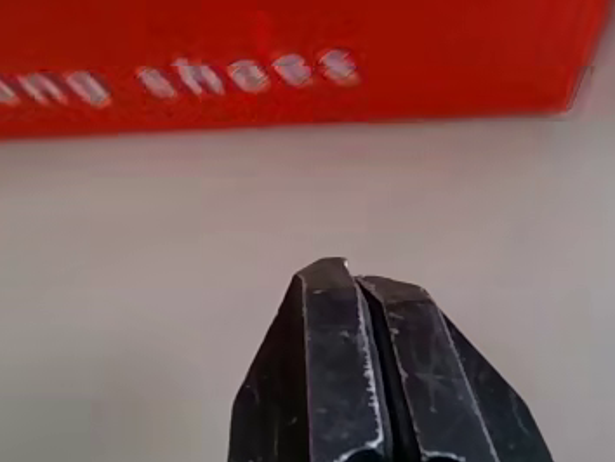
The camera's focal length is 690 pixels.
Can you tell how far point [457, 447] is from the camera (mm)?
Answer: About 61 mm.
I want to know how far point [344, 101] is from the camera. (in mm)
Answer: About 146 mm.
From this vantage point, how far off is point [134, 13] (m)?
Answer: About 0.125 m.
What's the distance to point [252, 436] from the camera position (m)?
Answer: About 0.067 m.
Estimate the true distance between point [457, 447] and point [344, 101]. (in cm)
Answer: About 9.7 cm.
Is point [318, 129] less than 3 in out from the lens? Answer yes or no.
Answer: No.
